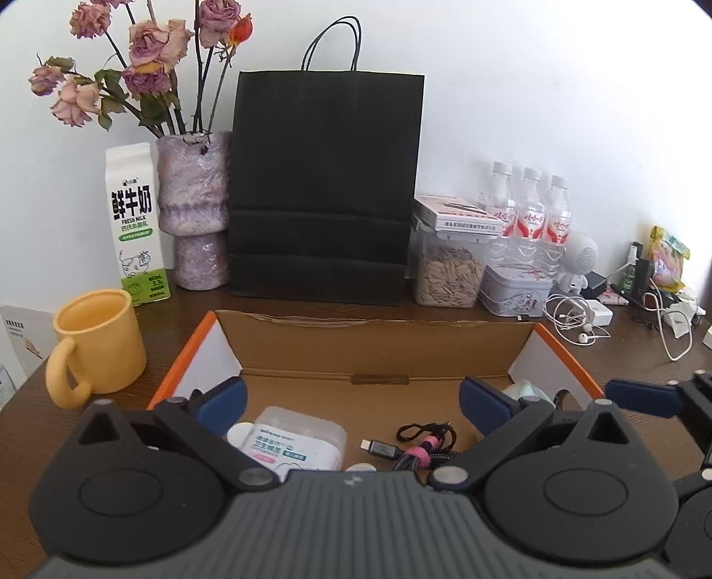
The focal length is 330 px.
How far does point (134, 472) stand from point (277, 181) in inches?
16.54

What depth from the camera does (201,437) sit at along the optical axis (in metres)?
0.071

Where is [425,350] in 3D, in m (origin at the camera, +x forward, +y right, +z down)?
(0.317, 0.069, 0.051)

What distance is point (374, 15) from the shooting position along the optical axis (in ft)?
1.300

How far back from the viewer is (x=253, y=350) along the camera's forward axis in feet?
1.011

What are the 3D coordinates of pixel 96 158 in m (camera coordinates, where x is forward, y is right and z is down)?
(0.473, -0.520, -0.280)

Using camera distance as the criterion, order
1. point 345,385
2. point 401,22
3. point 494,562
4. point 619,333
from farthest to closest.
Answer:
point 619,333
point 401,22
point 345,385
point 494,562

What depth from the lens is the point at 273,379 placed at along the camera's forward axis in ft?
1.032

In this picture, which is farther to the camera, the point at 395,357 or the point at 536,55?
the point at 536,55

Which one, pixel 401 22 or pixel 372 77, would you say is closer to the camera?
pixel 372 77

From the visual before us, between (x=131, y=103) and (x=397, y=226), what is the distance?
487 mm

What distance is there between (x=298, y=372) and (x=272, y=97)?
1.139ft

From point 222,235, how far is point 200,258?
0.048 metres

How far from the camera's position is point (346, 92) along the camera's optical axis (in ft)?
1.224

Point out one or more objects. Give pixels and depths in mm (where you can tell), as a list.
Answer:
- open cardboard box (378, 338): 308 mm
- tin (516, 290): 459 mm
- black paper bag (324, 187): 423 mm
- milk carton (135, 222): 378 mm
- pink tie (418, 450)
- yellow mug (95, 340): 235 mm

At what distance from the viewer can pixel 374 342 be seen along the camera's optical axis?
0.310 metres

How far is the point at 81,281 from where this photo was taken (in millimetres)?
583

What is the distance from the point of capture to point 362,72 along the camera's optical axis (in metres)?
0.362
